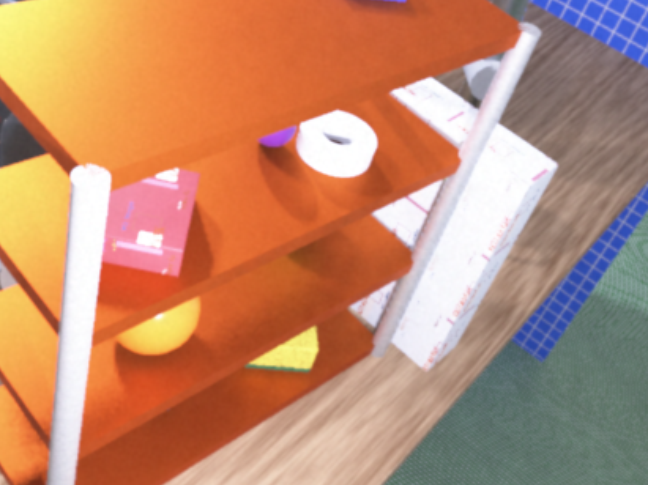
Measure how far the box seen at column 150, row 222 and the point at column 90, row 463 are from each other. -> 30.8 cm
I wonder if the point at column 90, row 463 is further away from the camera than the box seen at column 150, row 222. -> yes
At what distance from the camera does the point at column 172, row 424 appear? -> 84.4 cm
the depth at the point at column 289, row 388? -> 91.0 cm
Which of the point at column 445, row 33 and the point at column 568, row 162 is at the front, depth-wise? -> the point at column 445, row 33
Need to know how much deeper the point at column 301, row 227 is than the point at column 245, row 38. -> 8.9 cm
